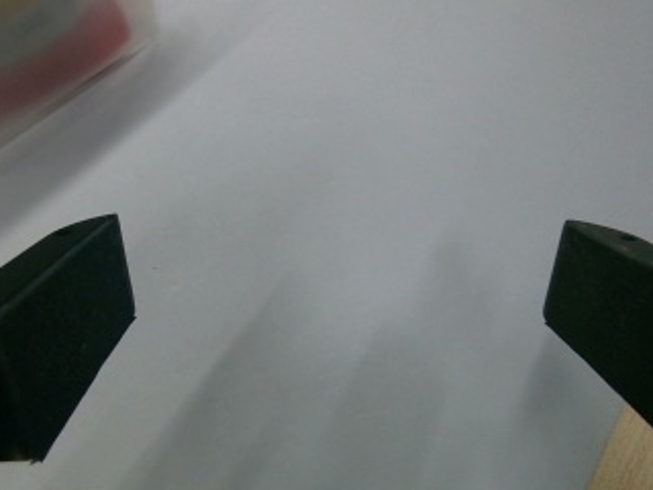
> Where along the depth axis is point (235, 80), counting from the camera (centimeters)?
~18.8 centimeters
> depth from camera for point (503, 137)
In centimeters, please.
~16.6 centimeters
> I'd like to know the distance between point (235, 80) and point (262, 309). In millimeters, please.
~106 millimeters
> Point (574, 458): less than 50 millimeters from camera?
No
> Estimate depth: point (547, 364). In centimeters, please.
~12.5 centimeters
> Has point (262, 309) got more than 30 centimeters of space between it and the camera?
No
